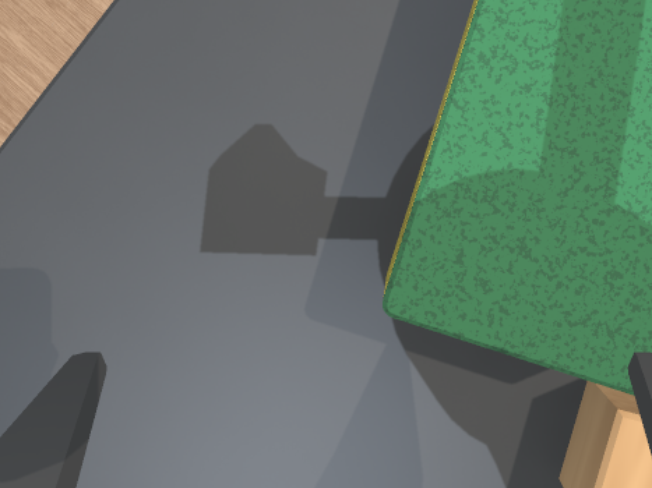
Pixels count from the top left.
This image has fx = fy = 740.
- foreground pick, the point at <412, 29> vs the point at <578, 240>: the point at <578, 240>
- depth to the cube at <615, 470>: 6.4 in
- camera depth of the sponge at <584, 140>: 5.7 in
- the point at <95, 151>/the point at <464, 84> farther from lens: the point at <95, 151>
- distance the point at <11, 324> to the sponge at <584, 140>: 6.1 in
